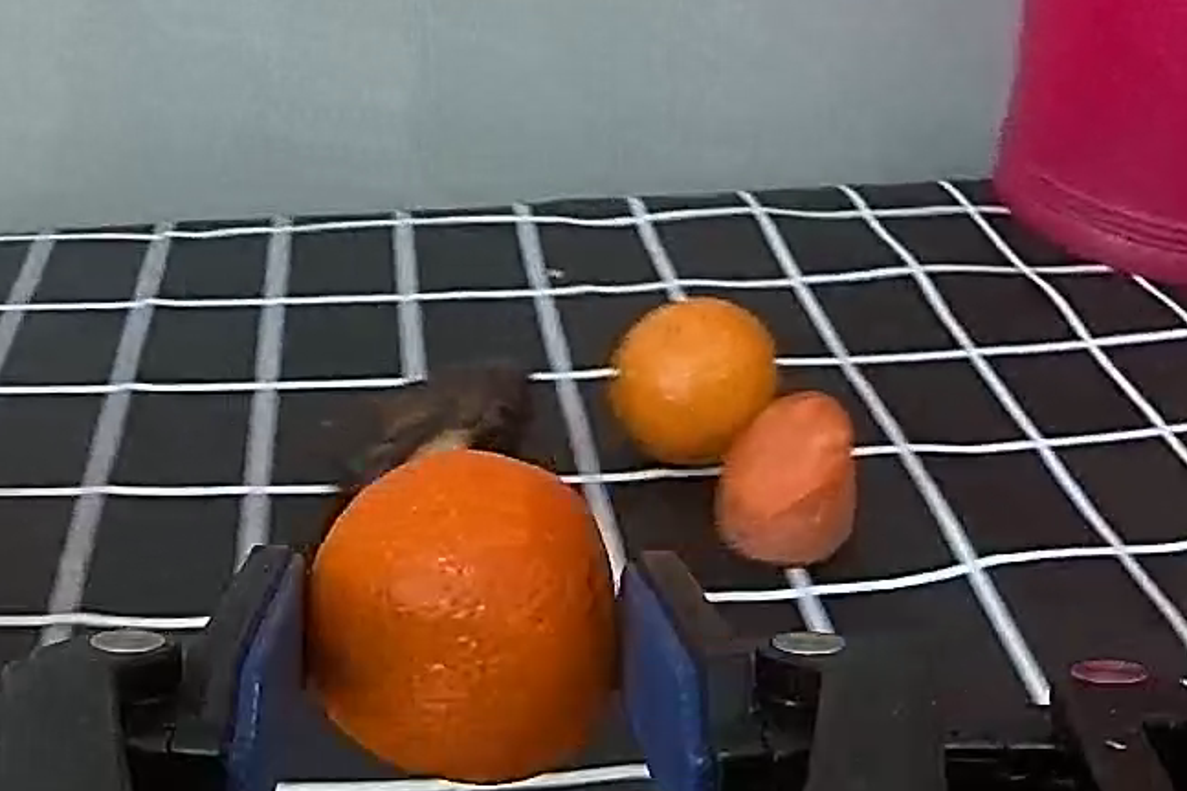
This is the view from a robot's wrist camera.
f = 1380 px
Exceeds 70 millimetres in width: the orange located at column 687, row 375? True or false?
false
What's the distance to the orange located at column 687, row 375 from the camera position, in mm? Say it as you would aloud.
three hundred three millimetres
